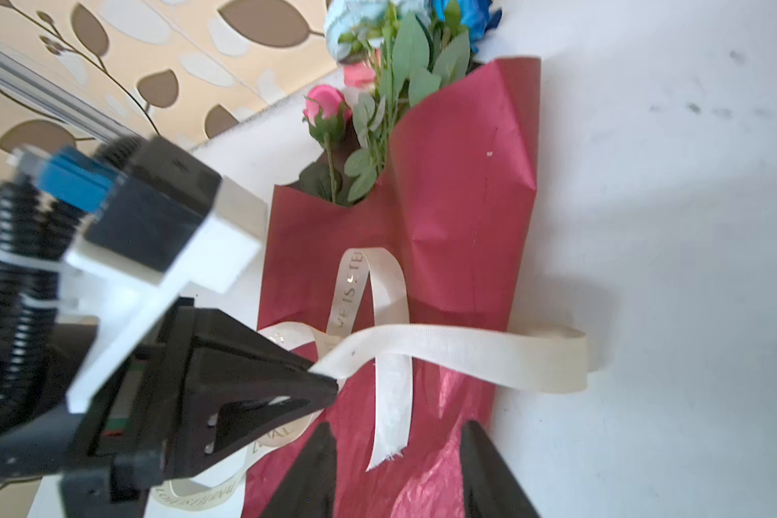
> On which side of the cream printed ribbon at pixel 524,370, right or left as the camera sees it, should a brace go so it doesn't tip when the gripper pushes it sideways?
Right
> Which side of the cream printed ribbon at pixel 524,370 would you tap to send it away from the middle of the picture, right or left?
Left
